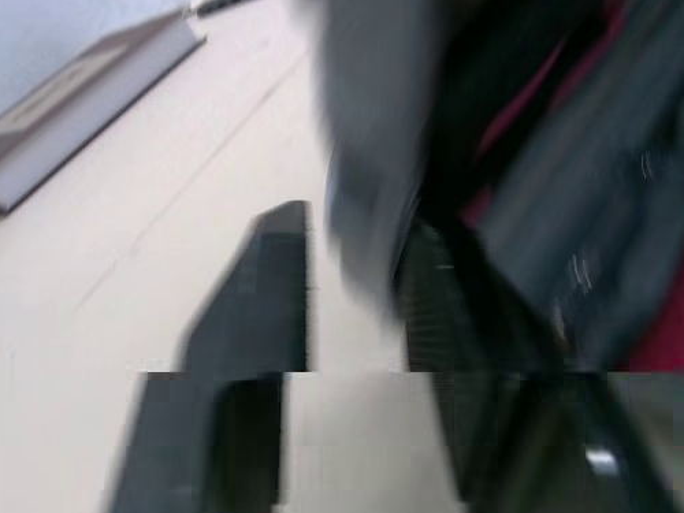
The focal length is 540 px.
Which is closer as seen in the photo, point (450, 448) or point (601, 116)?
point (450, 448)

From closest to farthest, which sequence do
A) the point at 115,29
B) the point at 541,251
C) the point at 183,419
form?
the point at 183,419 < the point at 541,251 < the point at 115,29

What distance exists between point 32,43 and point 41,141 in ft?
0.70

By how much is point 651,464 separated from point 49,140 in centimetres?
50.6

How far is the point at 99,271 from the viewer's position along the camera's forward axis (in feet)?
0.96

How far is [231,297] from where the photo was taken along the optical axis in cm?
7.1

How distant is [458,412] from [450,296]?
0.64 inches

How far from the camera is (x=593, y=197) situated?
0.14 metres

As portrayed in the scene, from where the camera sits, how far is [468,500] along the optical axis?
0.08 metres

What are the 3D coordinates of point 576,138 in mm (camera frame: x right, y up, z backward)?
(66, 33, -152)

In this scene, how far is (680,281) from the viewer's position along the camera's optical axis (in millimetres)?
127

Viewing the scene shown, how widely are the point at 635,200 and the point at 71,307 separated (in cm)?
26.3

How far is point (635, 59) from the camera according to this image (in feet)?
0.55

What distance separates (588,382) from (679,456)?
71 millimetres

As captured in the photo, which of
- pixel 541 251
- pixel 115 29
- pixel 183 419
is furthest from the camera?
pixel 115 29

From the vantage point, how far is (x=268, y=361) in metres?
0.07

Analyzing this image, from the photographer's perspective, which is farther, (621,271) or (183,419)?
(621,271)

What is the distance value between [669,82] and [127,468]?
0.599 ft

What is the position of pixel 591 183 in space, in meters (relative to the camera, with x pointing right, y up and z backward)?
(0.067, 0.019, -0.145)

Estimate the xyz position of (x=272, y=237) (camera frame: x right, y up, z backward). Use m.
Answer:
(-0.010, 0.003, -0.079)

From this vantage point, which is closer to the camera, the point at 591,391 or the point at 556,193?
the point at 591,391

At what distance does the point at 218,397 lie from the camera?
63 mm

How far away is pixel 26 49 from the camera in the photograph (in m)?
0.58
